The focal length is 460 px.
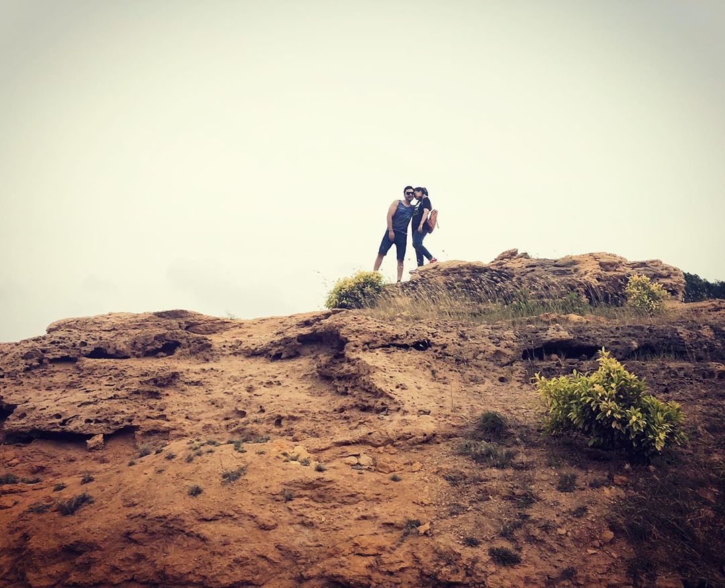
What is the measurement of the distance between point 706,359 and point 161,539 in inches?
344

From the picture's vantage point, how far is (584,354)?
8445 millimetres

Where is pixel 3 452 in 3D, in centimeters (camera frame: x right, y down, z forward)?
(-573, 254, 732)

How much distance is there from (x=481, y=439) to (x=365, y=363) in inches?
96.4

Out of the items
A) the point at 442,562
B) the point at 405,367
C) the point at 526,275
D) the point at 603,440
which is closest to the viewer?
the point at 442,562

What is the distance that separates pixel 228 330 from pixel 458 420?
22.3 feet

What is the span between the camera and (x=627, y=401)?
222 inches

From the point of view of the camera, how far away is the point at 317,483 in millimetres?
5707

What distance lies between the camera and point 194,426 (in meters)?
7.88

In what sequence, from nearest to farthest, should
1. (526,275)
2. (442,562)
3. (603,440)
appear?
(442,562) < (603,440) < (526,275)

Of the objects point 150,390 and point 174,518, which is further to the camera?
point 150,390

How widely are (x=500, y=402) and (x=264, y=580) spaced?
425 centimetres

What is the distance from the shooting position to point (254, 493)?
221 inches

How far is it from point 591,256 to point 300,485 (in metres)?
11.0

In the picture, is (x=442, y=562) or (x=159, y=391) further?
(x=159, y=391)

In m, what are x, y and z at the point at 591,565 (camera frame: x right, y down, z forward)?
(2.17, 2.57, 4.34)

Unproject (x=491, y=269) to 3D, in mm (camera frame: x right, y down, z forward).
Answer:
(3595, -676, 12836)

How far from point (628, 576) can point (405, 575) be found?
204 cm

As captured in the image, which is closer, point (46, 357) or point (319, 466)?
point (319, 466)

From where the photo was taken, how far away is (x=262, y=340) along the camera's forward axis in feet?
34.3

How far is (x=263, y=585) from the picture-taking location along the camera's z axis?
15.2ft

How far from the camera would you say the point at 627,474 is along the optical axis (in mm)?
5312

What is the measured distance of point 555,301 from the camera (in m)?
10.8
